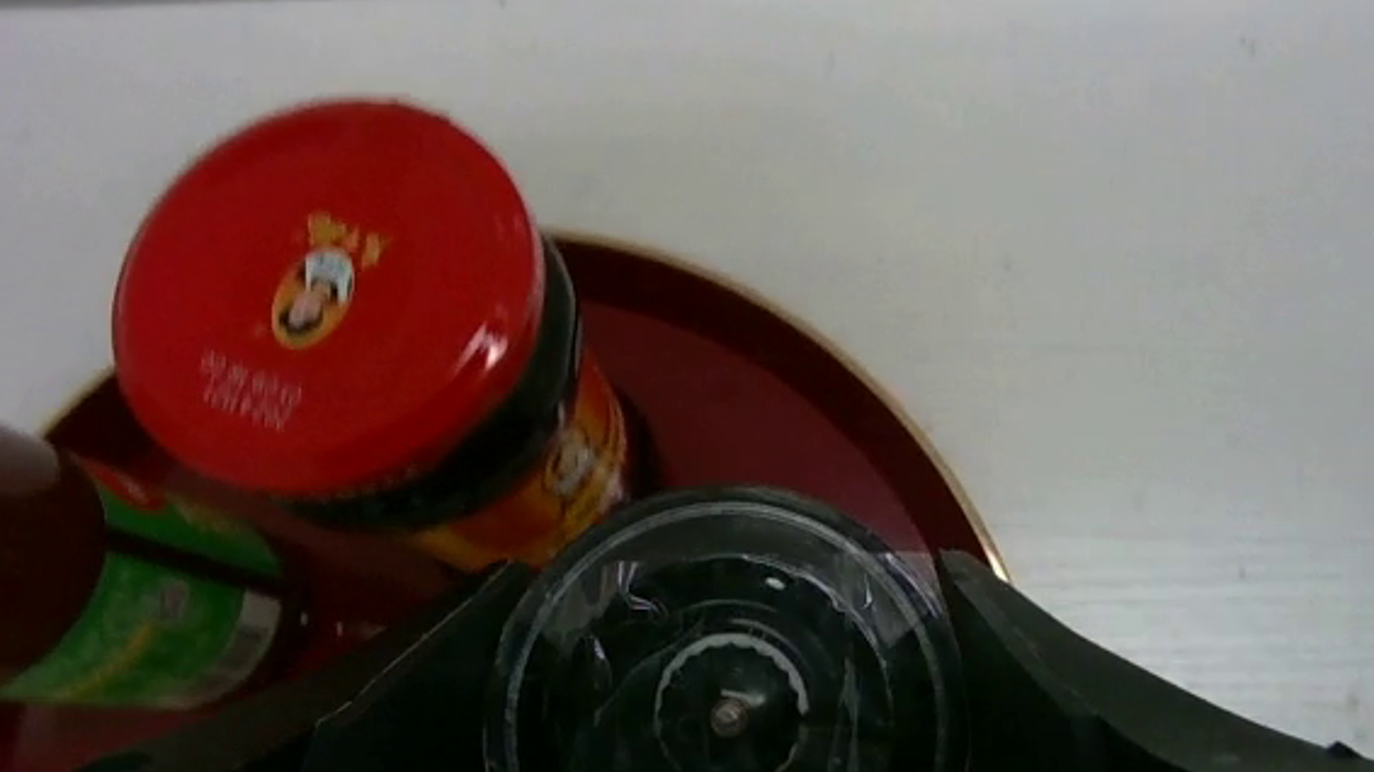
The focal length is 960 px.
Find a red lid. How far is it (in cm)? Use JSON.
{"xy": [331, 290], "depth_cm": 14.2}
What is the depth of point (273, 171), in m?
0.148
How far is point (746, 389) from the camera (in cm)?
27.6
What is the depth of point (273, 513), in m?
0.277
